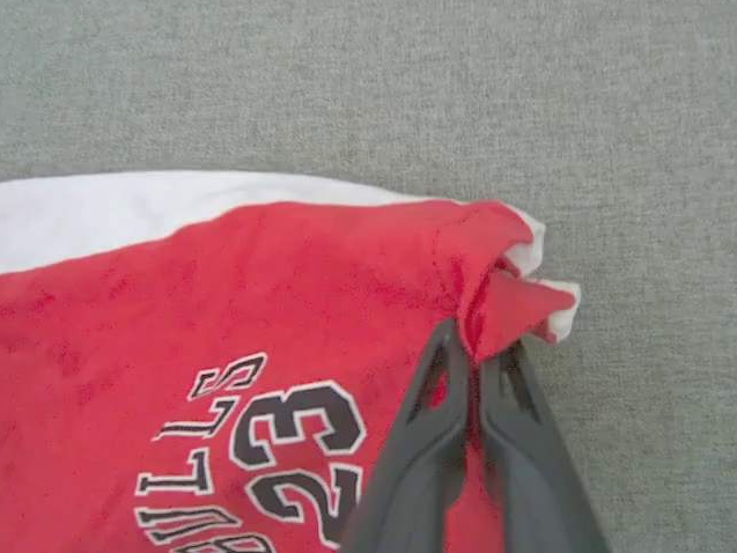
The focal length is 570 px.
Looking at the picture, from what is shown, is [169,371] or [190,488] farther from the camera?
[169,371]

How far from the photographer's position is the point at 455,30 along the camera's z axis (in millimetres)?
196

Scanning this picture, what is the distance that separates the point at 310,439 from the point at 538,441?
0.217 ft

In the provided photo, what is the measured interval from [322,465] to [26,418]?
0.363 ft

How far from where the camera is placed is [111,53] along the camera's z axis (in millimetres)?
240

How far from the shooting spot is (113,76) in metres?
0.24

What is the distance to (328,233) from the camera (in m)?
0.16

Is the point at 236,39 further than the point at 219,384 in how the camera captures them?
Yes

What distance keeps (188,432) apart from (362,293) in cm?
5.4

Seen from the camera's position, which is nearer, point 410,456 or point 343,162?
point 410,456

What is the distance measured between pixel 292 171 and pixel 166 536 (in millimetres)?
113

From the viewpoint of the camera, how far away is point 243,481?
0.438 ft

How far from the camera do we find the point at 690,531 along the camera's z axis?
14.1 centimetres

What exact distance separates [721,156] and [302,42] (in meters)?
0.15

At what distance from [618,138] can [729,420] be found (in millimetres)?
90

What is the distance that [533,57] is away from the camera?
0.604ft

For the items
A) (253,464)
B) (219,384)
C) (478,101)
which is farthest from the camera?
(478,101)

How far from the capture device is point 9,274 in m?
0.21

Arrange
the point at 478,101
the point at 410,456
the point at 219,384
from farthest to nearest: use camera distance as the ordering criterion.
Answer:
the point at 478,101 → the point at 219,384 → the point at 410,456

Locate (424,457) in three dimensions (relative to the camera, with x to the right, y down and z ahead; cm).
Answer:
(0.7, 2.3, 7.2)

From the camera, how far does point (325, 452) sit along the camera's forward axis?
0.411 feet

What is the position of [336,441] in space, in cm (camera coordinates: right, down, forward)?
(-0.6, 3.5, 12.6)

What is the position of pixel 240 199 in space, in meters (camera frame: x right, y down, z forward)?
(-0.039, -0.024, 0.186)
